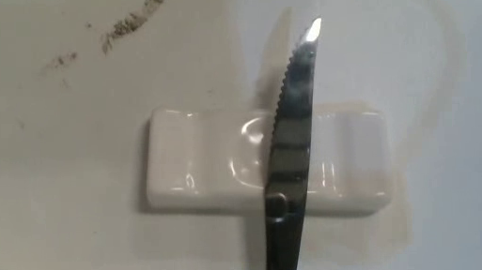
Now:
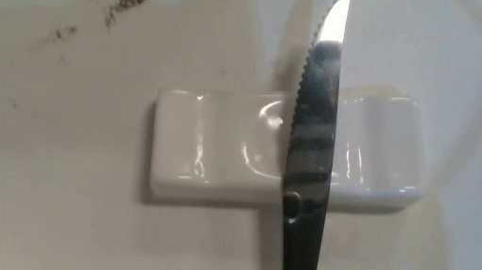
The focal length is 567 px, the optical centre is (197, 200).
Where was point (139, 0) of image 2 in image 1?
[133, 28]
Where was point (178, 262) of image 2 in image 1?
[172, 266]
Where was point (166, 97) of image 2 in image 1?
[159, 117]
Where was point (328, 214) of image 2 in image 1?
[306, 218]
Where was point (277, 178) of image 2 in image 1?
[260, 188]
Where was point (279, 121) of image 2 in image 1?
[260, 136]
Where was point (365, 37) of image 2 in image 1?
[337, 57]
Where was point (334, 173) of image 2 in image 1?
[310, 182]
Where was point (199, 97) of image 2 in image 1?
[189, 115]
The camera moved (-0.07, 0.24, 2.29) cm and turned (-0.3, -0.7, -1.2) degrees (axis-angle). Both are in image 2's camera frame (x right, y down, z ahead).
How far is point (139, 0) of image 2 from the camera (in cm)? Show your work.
In image 1: (133, 28)
Lens distortion: small
With the camera's turn undone = (133, 28) rotated by (0.3, 0.7, 1.2) degrees = (144, 24)
Shift in y = 24 - 0 = 24 px
Pixels from centre = 24 - 200 = -176 px
Depth = (focal length × move down - pixels from centre × move ahead) / shift = (567 × 0.24 - (-176) × 2.29) / 24 = (136.08 - (-403.04)) / 24 = 539.12 / 24 = 22.5 cm
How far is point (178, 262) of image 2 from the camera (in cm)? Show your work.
In image 1: (172, 266)
Lens distortion: small
With the camera's turn undone = (172, 266) rotated by (0.3, 0.7, 1.2) degrees = (178, 262)
Shift in x = 178 - 178 = 0 px, too small to triangulate
Depth ≈ 20.9 cm
